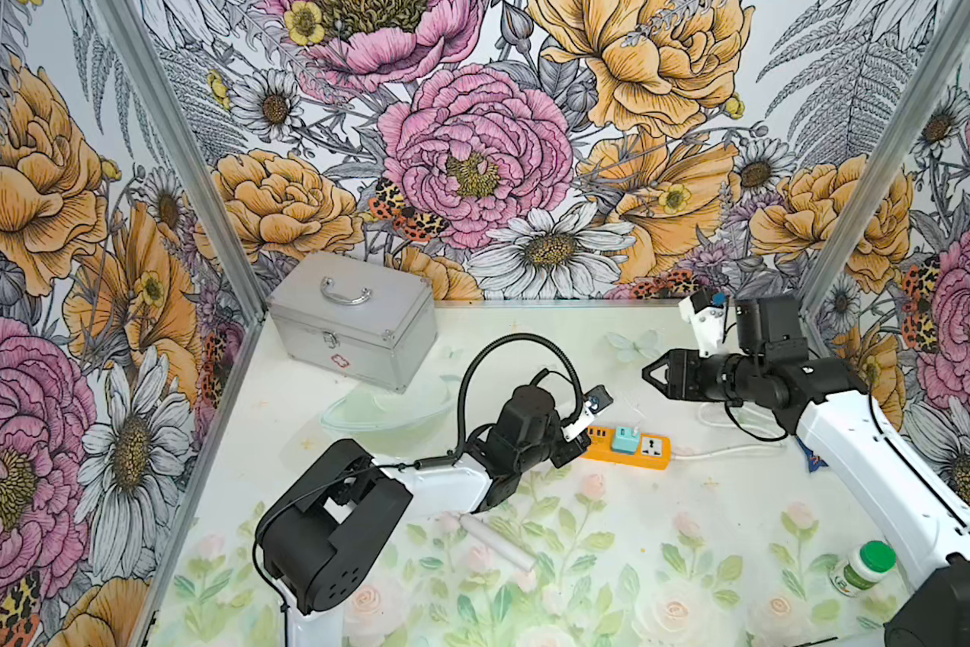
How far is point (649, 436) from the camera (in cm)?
99.9
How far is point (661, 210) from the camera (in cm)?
109.6
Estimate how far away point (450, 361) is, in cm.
114.7
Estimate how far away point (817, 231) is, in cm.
114.6
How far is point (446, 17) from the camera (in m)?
0.842
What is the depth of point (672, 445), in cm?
100.4
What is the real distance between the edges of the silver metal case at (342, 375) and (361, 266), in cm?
20.6
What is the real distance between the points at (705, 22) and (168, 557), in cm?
117.7
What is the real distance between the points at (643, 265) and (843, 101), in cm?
43.5
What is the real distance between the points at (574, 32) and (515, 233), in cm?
37.4
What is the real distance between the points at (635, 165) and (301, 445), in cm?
77.1
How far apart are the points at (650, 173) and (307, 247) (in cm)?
67.1
